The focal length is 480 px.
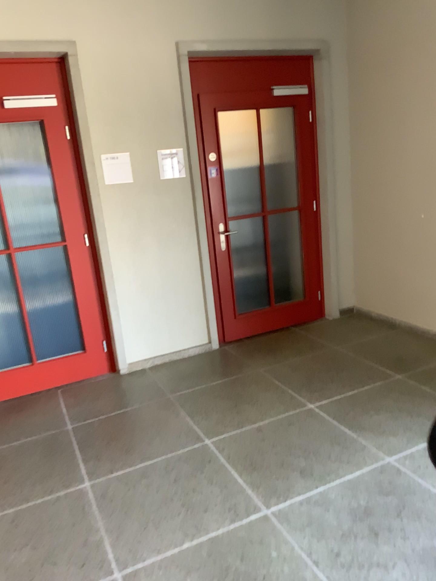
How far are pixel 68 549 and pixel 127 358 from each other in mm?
1907

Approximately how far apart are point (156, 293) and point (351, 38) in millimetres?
2749

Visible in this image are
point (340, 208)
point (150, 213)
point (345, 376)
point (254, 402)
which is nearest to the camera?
point (254, 402)

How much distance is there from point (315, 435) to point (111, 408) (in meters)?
1.40

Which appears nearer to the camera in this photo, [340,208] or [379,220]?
[379,220]

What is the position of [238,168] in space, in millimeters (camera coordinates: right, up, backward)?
(185, 1004, -4168)

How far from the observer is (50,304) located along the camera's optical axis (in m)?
3.67

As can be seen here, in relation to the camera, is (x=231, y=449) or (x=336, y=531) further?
(x=231, y=449)

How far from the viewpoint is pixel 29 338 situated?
3627mm

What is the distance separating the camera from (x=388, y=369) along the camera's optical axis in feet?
11.3

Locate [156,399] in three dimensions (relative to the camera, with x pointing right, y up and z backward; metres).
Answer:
(-0.42, -0.80, -3.35)

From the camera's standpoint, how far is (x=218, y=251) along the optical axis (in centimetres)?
413

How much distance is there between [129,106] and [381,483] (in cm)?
297

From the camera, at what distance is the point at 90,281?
3754 millimetres

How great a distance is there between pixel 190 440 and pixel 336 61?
11.2 ft

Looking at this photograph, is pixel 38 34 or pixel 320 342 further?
pixel 320 342

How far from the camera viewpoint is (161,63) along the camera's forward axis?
362cm

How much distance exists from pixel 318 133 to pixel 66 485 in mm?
3422

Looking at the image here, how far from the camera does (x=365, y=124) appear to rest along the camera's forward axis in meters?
4.17

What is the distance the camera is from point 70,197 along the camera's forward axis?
3.59m

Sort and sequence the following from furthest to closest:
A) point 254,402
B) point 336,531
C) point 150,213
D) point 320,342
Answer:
point 320,342, point 150,213, point 254,402, point 336,531

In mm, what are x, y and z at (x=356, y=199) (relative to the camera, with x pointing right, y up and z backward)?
(1306, 790, -4516)

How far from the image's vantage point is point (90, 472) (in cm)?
261
